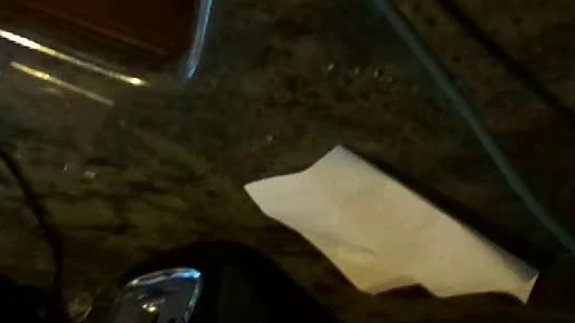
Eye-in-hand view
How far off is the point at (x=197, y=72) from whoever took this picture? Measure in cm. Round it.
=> About 64 cm
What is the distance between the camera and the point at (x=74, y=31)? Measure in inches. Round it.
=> About 27 in
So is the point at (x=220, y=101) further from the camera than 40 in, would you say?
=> Nope
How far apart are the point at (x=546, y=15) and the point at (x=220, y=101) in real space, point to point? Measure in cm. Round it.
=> About 26 cm
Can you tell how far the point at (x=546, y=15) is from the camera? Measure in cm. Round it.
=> About 51 cm
